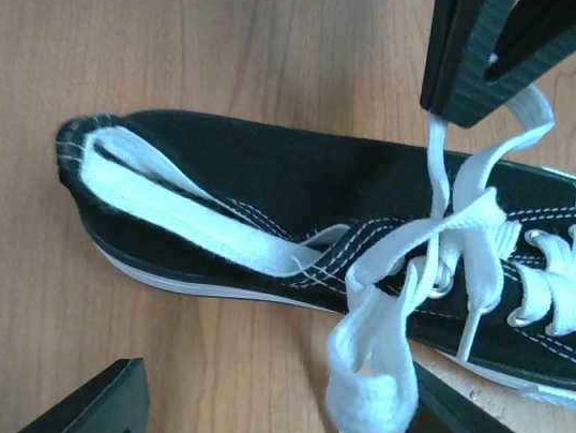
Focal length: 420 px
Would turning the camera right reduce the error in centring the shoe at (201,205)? no
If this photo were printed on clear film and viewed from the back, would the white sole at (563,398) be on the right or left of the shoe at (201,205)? left
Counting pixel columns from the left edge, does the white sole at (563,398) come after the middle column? yes
